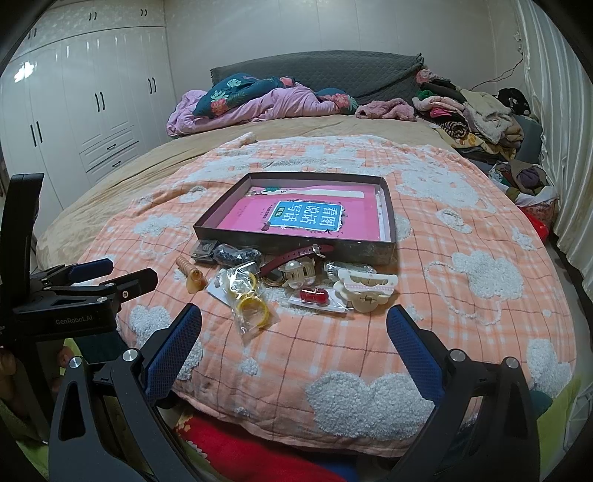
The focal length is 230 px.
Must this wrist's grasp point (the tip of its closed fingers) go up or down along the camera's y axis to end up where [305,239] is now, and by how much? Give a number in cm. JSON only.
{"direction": "up", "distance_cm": 4.2}

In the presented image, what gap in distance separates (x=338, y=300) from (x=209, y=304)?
165 millimetres

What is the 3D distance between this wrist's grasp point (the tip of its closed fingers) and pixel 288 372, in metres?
0.126

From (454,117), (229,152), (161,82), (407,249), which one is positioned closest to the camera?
(407,249)

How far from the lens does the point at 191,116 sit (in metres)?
1.426

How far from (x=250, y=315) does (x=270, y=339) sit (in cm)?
3.8

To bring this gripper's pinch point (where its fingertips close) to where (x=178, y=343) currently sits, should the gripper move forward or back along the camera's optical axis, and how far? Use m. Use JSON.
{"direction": "back", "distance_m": 0.045}

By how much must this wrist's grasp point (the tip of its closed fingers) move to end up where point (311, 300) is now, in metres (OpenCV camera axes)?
(0.019, 0.030, 0.131)

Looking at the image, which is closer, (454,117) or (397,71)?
(454,117)

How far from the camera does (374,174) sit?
53.6 cm

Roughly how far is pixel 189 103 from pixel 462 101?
2.221 m

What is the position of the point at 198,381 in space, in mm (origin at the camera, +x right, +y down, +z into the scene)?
(-121, 173, 230)

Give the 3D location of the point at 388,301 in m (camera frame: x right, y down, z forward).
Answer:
(0.114, 0.070, 0.253)

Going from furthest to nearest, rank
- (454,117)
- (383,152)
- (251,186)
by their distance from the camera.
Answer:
(454,117), (383,152), (251,186)

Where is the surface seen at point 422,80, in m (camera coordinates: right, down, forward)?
(1.107, -1.415, 1.358)

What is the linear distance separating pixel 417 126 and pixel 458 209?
1.078 m

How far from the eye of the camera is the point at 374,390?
0.604 ft

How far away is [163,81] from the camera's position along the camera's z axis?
1974 millimetres

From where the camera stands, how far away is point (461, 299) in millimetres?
230

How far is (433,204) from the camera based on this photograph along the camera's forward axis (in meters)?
0.400

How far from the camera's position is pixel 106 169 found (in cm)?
164.3

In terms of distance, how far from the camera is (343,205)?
0.417 metres

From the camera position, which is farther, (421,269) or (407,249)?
(407,249)

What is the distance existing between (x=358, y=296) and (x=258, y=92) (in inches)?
67.25

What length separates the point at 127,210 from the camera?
1.738 feet

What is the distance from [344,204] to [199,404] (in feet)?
1.358

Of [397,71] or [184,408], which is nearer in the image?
[184,408]
